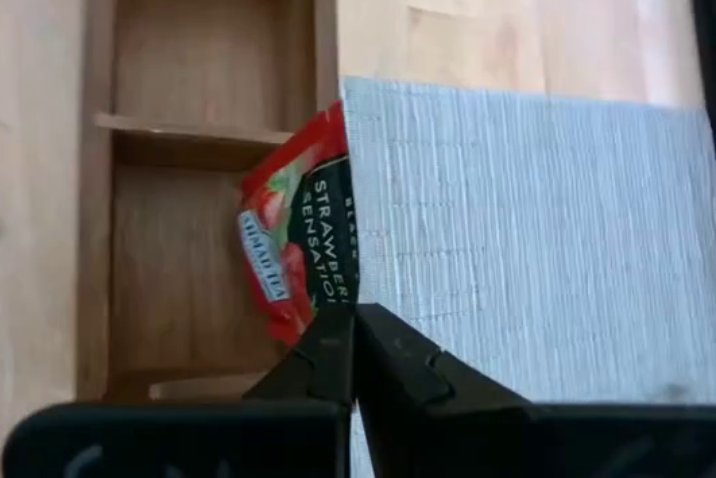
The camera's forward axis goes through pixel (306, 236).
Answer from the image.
Prompt: camera frame (x right, y down, z forward): where is the red strawberry sachet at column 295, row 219 relative to the fingertip point, in inches?
Response: -0.6, -1.0, 1.2

